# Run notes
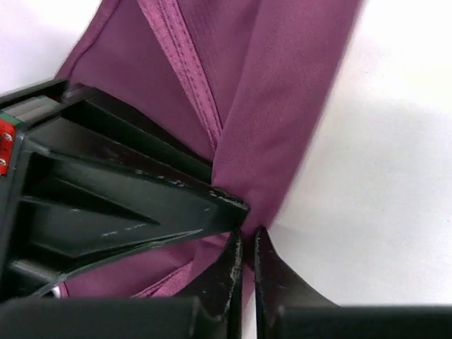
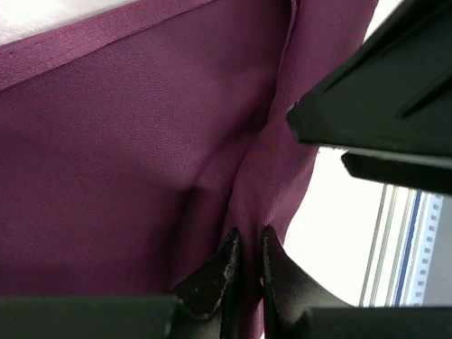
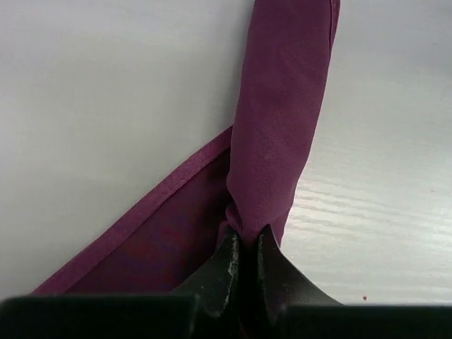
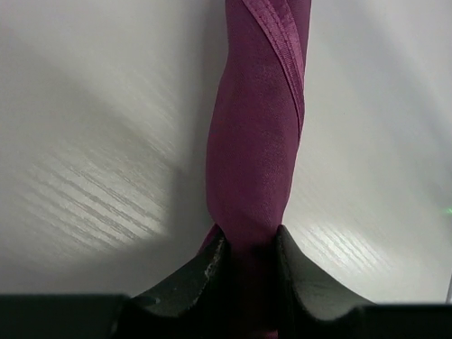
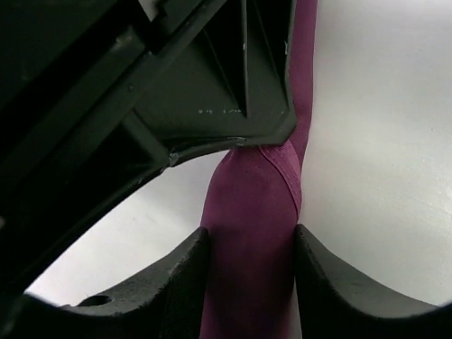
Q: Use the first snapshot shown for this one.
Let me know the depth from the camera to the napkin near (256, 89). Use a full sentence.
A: The depth of the napkin near (256, 89) is 143mm.
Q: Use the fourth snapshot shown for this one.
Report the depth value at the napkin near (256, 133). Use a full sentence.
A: The napkin near (256, 133) lies at roughly 135mm from the camera.
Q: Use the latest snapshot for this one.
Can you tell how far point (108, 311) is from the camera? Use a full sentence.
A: Seen from the camera, point (108, 311) lies at a depth of 66mm.
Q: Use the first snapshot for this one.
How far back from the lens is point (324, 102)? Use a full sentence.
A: Point (324, 102) lies at roughly 135mm from the camera.
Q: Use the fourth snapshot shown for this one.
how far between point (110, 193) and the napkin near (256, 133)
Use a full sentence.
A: The direct distance between point (110, 193) and the napkin near (256, 133) works out to 58mm.
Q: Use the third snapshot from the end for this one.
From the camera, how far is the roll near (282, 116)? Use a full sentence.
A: The roll near (282, 116) lies at roughly 153mm from the camera.
